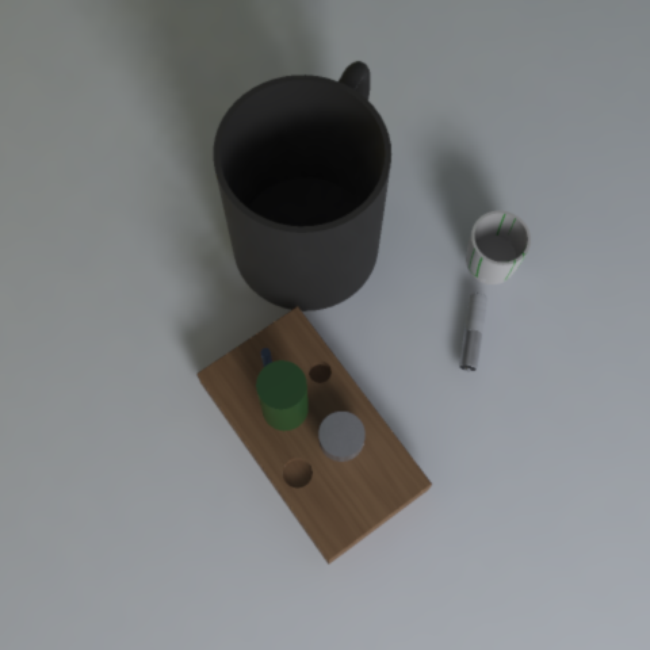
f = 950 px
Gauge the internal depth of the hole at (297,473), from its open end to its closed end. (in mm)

4

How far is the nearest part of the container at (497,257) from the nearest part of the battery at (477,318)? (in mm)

10

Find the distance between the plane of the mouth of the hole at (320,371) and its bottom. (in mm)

7

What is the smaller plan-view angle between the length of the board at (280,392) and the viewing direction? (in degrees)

36

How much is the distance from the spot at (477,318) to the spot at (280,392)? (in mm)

135

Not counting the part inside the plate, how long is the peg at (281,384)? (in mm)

47

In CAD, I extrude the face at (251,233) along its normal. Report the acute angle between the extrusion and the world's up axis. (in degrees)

90

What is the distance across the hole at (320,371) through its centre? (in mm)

13

